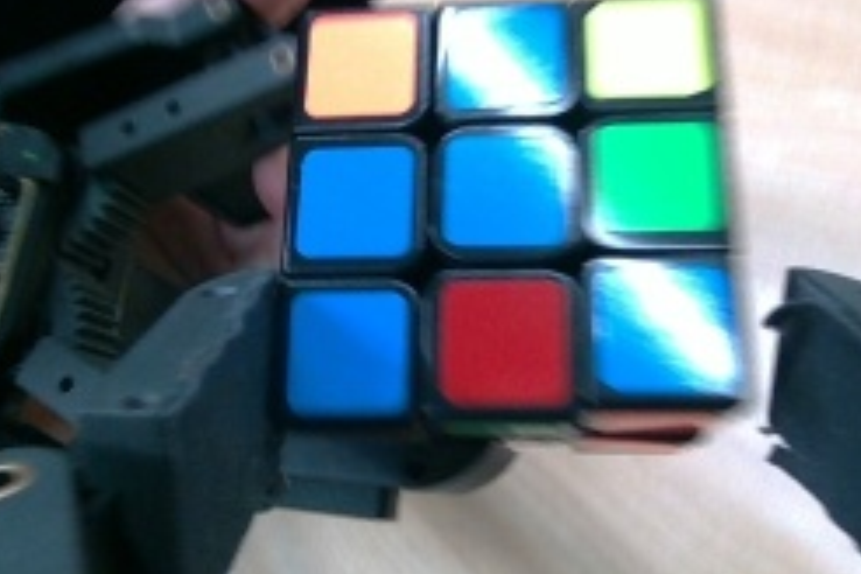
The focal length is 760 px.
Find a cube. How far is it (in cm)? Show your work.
Pixel: (516, 201)
Endpoints: (284, 239), (728, 217)
Apparent size = √((728 - 284)² + (239 - 217)²) = 445 px
Actual size ≈ 6.1 cm
Depth = focal length · actual size / apparent size = 760 · 6.1 / 445 = 10.4 cm
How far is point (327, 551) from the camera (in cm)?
24.6
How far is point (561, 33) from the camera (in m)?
0.117
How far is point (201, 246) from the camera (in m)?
0.181
